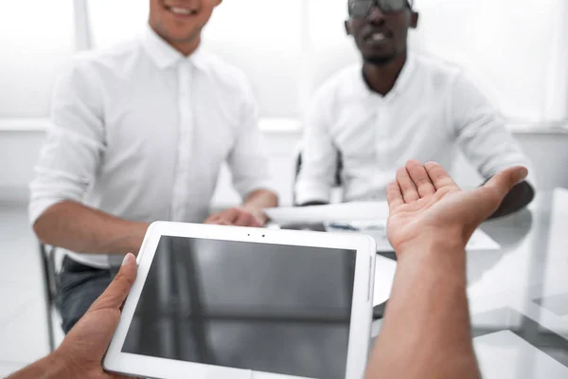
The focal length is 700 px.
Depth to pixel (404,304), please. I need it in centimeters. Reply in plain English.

The camera is separated from pixel (404,304) by 85.5 centimeters.

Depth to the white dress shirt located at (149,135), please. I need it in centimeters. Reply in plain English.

The camera is separated from the white dress shirt located at (149,135) by 147.6 centimeters.

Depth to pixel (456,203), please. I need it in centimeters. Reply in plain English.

The camera is separated from pixel (456,203) by 92.4 centimeters.

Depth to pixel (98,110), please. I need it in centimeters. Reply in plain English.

The camera is separated from pixel (98,110) by 143.8 centimeters.

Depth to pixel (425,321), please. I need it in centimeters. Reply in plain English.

The camera is separated from pixel (425,321) by 83.2 centimeters.

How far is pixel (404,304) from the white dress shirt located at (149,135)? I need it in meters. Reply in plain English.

The distance from pixel (404,304) to the white dress shirt located at (149,135) is 0.800 meters.

